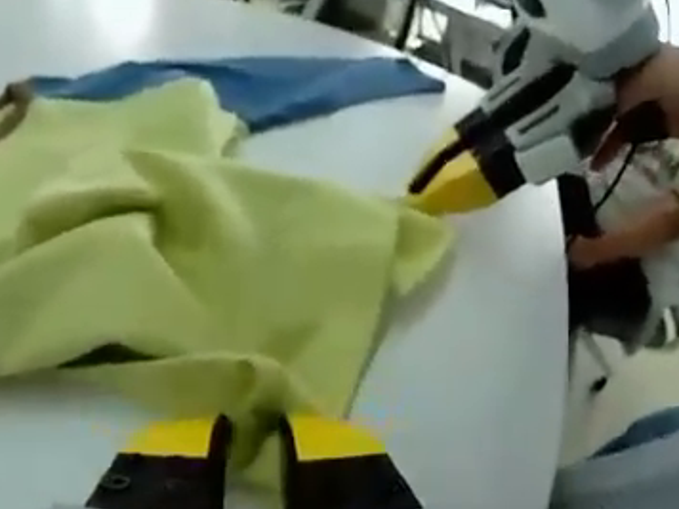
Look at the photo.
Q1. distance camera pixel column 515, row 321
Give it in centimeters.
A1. 20.9

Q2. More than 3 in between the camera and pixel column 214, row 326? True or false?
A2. True.

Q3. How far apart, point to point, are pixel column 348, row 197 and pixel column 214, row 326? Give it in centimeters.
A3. 8.6

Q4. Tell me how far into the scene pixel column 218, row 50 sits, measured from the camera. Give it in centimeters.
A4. 36.3

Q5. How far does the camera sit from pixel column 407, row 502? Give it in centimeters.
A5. 7.4

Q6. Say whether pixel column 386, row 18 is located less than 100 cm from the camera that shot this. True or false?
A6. False.

